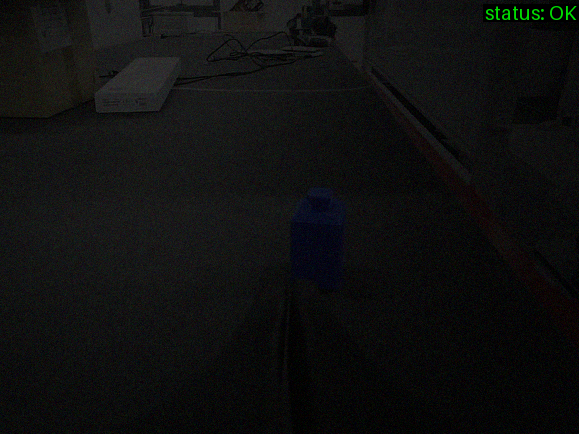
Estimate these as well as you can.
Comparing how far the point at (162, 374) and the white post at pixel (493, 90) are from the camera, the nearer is the point at (162, 374).
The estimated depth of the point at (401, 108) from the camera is 106.1 cm.
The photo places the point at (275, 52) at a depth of 195.9 cm.
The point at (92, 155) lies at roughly 76.8 cm from the camera.
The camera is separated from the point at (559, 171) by 145.6 cm.
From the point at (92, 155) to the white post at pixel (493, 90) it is 62.5 cm.
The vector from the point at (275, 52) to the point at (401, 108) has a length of 104.5 cm.
